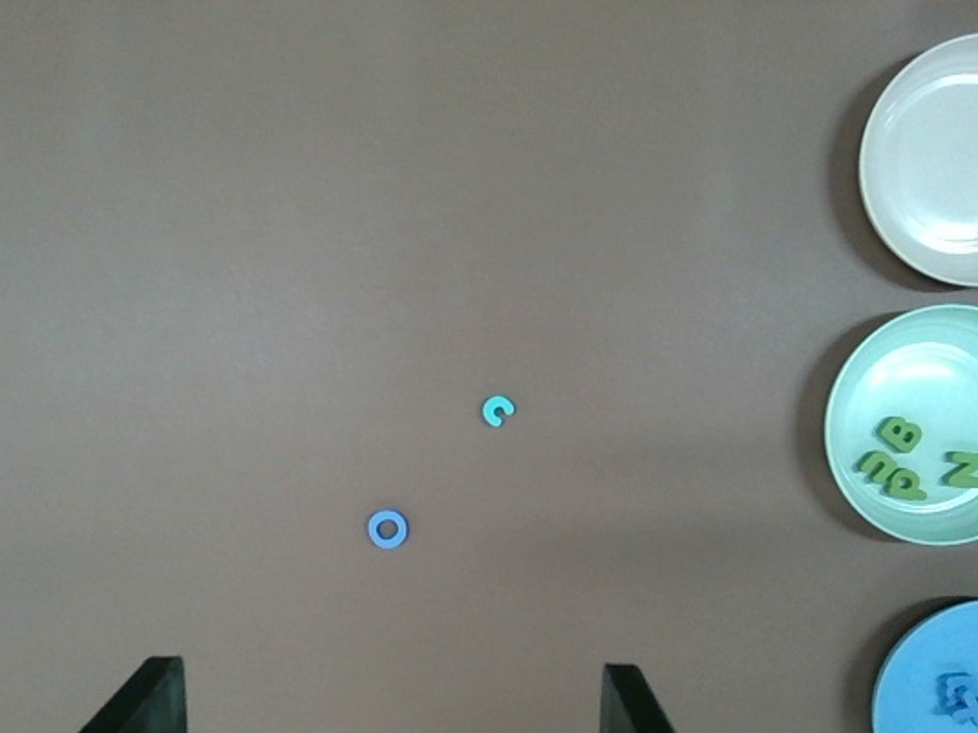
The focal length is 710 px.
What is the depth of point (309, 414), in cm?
60.0
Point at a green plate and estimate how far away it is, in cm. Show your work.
Pixel: (922, 404)
Edge pixels: (921, 309), (921, 541)
Apparent size = 541 - 309 = 232 px
True size ~ 19.3 cm
Depth = focal length * true size / apparent size = 710 * 19.3 / 232 = 59.1 cm
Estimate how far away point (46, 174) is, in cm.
58.6
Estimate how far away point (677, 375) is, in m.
0.597
